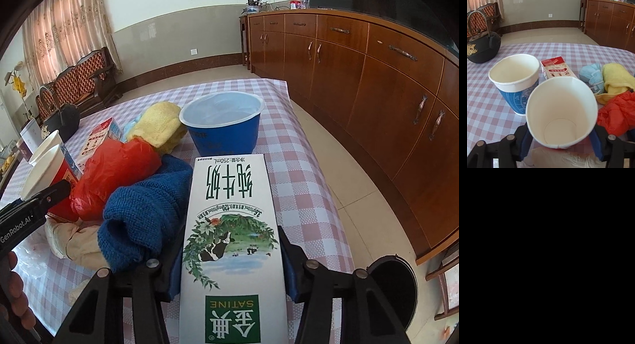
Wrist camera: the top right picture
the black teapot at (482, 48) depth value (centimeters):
28
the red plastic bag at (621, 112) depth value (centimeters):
11
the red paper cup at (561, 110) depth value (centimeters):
13
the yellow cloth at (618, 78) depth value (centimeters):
16
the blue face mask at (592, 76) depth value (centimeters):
20
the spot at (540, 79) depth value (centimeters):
25
